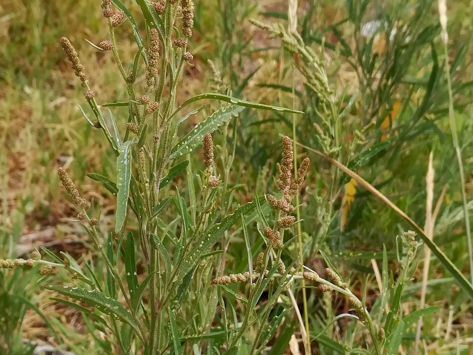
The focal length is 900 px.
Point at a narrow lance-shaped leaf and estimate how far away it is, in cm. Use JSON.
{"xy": [123, 185], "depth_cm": 48.9}
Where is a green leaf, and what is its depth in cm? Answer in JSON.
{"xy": [236, 102], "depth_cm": 50.2}
